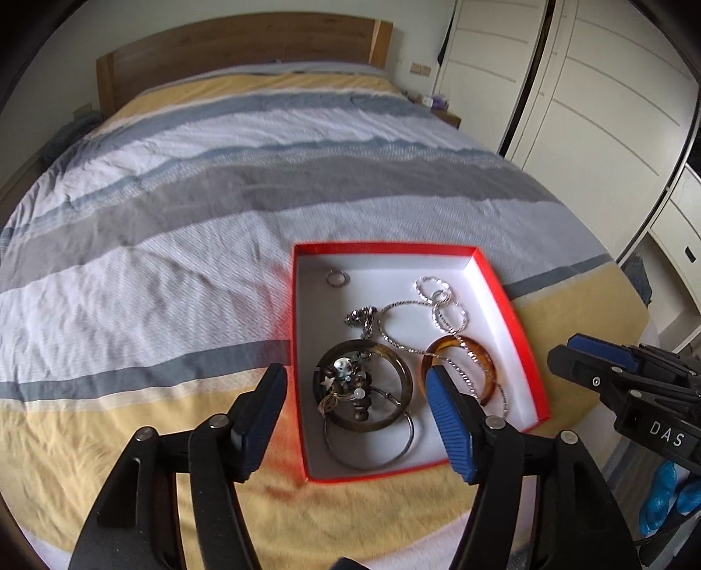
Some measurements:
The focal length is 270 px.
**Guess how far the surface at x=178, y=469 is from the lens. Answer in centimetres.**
It's 5.7 cm away.

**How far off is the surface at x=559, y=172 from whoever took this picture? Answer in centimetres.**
Approximately 96.7 cm.

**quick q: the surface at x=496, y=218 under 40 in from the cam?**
yep

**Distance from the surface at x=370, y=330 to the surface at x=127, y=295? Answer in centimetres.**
Estimated: 26.2 cm.

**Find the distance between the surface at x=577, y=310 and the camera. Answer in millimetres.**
Approximately 302 mm.

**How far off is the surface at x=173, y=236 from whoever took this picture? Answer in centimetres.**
It's about 27.3 cm away.

